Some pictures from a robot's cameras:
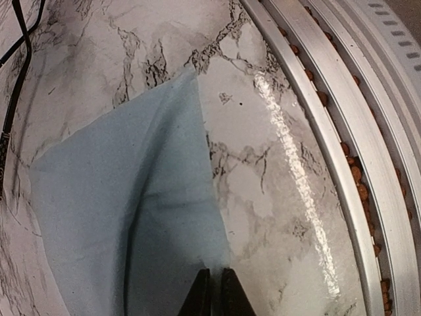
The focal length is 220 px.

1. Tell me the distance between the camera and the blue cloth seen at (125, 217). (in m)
0.106
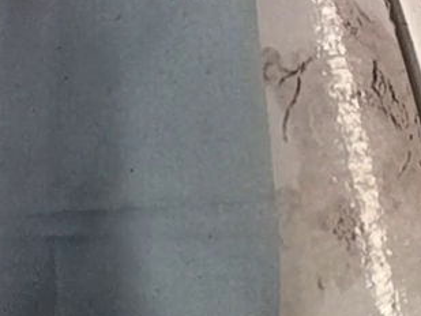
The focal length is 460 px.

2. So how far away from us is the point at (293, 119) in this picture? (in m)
0.107
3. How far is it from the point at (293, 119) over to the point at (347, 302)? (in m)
0.045
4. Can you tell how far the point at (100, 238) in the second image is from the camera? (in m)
0.104
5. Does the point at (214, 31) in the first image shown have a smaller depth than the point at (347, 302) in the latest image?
No
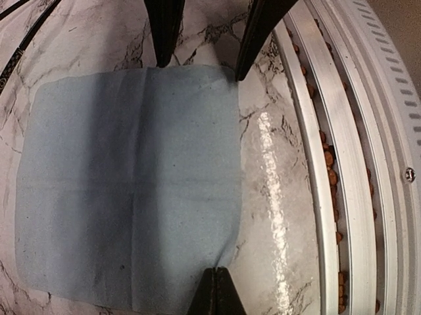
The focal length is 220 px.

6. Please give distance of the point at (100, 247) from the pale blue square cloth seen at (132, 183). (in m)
0.037
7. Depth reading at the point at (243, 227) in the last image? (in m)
0.102
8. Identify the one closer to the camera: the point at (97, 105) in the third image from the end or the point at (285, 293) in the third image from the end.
point at (285, 293) in the third image from the end
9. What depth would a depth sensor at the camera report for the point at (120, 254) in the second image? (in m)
0.103
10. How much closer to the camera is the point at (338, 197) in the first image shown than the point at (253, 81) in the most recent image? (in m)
0.023
